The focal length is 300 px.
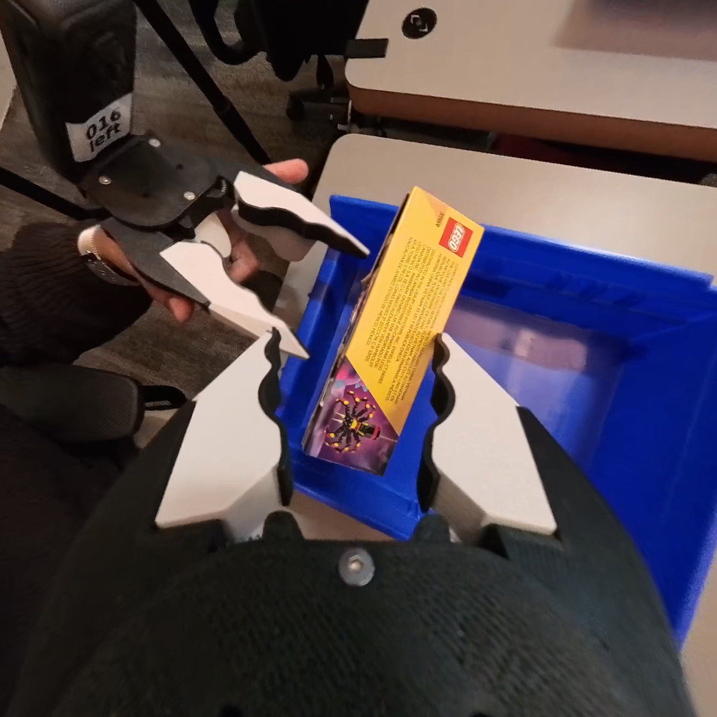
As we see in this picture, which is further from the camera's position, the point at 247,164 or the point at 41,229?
the point at 41,229

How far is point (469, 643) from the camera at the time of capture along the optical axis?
0.042 metres

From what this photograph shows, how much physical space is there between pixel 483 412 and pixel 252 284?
1136mm

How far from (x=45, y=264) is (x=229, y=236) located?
0.169 metres

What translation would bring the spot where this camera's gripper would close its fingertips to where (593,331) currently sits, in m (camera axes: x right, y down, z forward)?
(0.210, -0.010, 0.115)

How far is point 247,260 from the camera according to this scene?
241 millimetres

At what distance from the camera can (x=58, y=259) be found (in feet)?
0.832

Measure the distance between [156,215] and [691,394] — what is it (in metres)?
0.349

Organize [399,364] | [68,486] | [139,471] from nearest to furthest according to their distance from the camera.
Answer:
1. [139,471]
2. [399,364]
3. [68,486]

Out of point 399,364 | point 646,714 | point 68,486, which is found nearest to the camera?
point 646,714

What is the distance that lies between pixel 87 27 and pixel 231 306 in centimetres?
11.5

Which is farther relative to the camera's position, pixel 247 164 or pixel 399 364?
pixel 247 164

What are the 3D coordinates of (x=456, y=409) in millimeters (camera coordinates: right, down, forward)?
(29, 15, 88)

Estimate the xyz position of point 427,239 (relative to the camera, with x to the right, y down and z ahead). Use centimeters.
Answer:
(3.3, -5.7, 14.4)

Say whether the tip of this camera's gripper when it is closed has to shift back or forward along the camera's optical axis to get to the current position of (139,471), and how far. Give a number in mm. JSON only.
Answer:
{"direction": "back", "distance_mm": 84}

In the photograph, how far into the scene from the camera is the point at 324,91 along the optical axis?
101.6 centimetres

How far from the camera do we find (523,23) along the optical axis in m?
0.283

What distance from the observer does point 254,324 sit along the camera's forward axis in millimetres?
177

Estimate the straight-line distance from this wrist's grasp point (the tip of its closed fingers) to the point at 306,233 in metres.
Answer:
0.104

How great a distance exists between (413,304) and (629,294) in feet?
0.562

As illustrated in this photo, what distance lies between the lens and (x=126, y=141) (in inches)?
7.02

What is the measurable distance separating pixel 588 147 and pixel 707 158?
3.57 inches

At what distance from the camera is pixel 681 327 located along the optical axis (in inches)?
8.51

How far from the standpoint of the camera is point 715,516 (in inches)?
6.26

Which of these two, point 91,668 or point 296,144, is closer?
point 91,668

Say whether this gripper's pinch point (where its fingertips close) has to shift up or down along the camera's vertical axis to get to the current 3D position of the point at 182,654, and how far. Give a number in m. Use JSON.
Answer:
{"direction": "down", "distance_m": 0.055}

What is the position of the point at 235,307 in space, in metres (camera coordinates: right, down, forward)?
(-0.071, -0.029, 0.174)
